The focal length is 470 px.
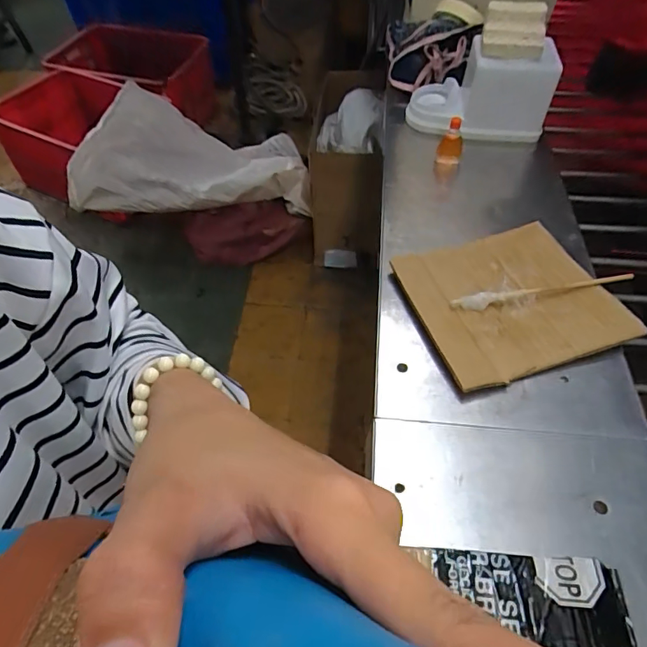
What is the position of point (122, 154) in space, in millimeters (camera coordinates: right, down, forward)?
(-653, -549, 1535)

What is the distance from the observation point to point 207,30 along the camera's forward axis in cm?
197.4

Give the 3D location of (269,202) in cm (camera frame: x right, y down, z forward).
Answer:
(-19.4, -42.9, 168.8)

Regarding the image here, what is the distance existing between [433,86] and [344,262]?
882mm

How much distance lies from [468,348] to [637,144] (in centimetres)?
61.3

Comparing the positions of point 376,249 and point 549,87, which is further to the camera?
point 376,249

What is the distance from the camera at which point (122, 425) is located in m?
0.266

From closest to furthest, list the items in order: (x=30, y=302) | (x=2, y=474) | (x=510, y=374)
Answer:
(x=2, y=474) < (x=30, y=302) < (x=510, y=374)

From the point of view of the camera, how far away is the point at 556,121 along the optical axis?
0.804 meters

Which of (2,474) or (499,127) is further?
(499,127)

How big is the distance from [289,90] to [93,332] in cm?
230.8

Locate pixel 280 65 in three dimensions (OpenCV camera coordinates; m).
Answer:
(-0.213, -1.265, 2.362)

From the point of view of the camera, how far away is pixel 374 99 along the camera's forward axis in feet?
4.352

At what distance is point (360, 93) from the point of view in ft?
4.584

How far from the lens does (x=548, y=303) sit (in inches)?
19.70

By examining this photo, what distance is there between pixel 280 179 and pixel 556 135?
1.009 metres

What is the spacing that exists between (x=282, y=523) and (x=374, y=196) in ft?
4.311

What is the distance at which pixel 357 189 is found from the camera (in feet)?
4.527

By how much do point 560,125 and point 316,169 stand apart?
753mm

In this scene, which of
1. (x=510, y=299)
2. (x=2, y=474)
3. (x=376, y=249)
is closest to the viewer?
(x=2, y=474)

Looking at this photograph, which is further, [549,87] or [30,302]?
[549,87]

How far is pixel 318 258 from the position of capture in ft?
5.392

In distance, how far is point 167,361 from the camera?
0.228 meters
